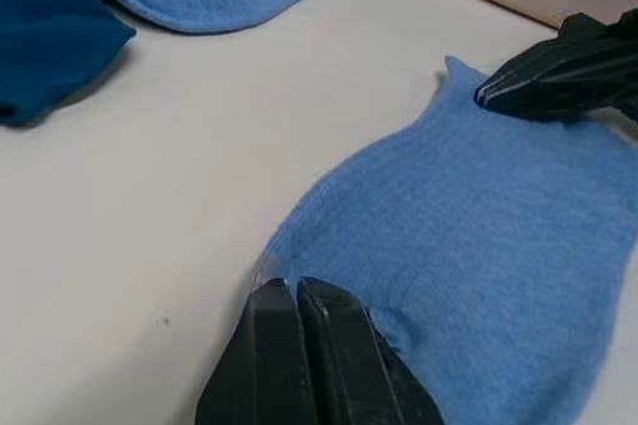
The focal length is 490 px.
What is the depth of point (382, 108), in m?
0.187
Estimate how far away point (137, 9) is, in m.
0.193
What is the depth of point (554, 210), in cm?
14.9
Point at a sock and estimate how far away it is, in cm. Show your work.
Location: (480, 229)
Opposite edges: (383, 139), (601, 360)
Size in pixels = sqrt((601 - 383)**2 + (360 - 139)**2) = 310 px
True size ~ 8.7 cm
Distance from the camera = focal length * true size / size in pixels = 490 * 8.7 / 310 = 13.8 cm
